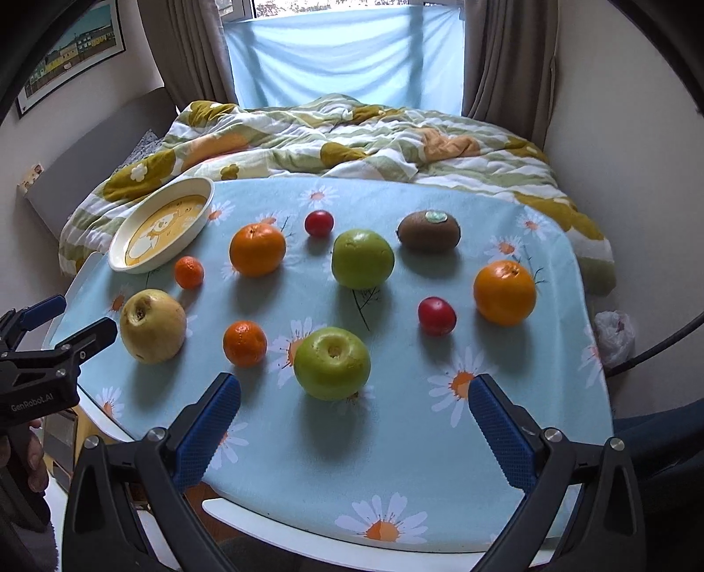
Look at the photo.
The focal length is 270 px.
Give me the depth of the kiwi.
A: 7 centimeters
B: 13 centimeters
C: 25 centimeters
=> C
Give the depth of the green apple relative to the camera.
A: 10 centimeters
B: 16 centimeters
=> B
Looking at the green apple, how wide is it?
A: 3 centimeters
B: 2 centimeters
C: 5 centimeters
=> C
